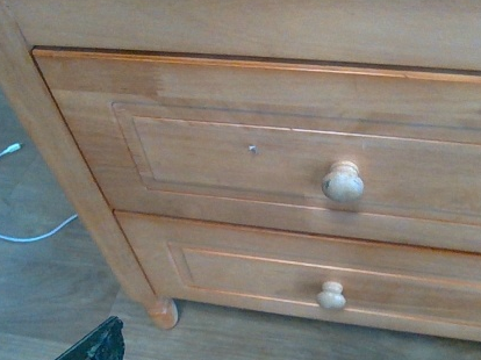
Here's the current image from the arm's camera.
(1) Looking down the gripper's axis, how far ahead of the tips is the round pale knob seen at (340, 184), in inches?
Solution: 6.8
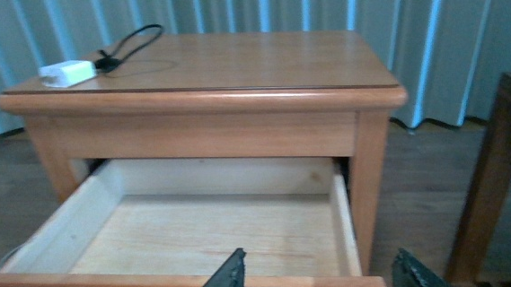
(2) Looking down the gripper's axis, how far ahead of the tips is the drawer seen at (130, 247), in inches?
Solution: 11.2
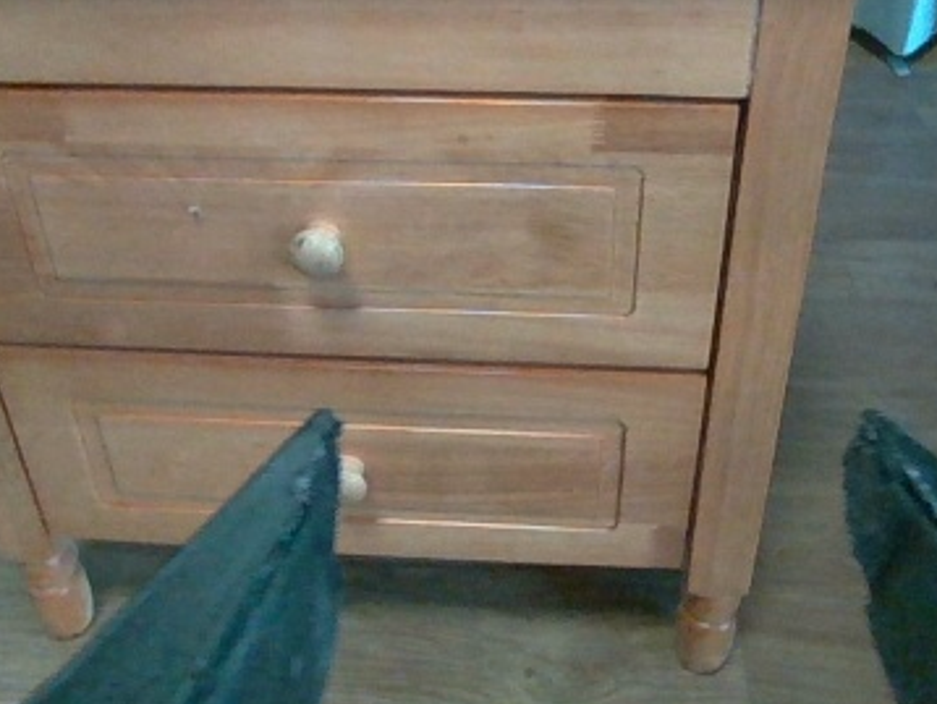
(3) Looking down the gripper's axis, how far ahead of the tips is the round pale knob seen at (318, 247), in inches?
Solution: 12.5
